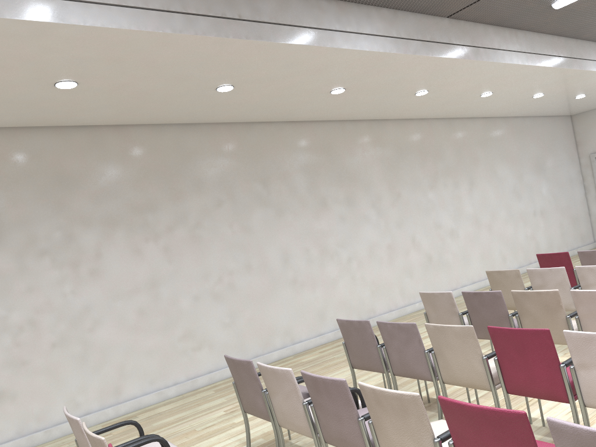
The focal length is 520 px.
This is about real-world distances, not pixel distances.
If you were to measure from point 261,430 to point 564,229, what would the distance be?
10.6 metres

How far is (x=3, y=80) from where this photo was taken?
4.42 m

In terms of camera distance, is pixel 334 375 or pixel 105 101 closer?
pixel 105 101

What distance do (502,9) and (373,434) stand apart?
5485 millimetres

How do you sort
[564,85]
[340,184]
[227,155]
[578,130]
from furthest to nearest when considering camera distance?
[578,130] → [564,85] → [340,184] → [227,155]

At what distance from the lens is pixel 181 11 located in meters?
4.16

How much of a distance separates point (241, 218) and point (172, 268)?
4.16 ft

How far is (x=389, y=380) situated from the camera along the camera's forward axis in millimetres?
4631

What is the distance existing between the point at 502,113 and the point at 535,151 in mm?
1896

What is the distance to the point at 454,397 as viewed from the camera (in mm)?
4811

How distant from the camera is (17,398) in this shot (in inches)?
219

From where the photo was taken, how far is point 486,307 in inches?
198

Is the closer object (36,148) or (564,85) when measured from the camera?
(36,148)

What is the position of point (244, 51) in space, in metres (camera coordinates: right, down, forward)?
(-0.49, -1.59, 4.76)

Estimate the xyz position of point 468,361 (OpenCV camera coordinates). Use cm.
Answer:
(126, 102, 383)

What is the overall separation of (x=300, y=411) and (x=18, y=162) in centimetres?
441

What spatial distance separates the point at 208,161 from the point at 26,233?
2501 mm

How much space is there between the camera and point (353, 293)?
27.9ft

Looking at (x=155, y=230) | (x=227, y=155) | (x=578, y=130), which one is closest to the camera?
(x=155, y=230)

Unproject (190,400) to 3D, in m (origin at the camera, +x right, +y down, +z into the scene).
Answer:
(-1.30, 2.13, 6.25)

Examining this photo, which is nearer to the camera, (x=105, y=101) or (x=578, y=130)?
(x=105, y=101)

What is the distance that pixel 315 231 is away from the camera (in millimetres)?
8189

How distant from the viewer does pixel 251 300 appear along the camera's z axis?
737 cm
